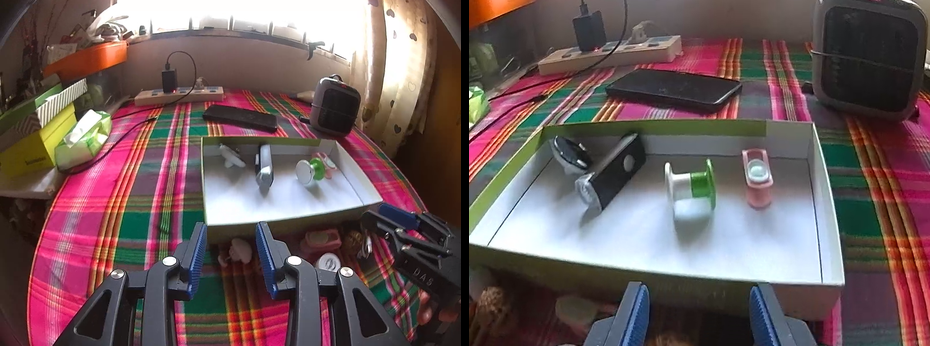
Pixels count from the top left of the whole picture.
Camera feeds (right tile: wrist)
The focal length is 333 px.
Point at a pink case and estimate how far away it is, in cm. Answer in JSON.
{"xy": [757, 176], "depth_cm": 21.6}
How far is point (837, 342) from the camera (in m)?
0.151
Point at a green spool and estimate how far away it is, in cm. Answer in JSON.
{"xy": [697, 186], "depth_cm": 21.3}
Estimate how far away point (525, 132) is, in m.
0.355
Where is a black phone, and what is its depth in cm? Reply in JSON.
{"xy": [673, 87], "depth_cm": 36.7}
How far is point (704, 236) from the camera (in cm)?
21.1
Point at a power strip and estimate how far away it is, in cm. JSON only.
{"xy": [613, 50], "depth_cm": 47.4}
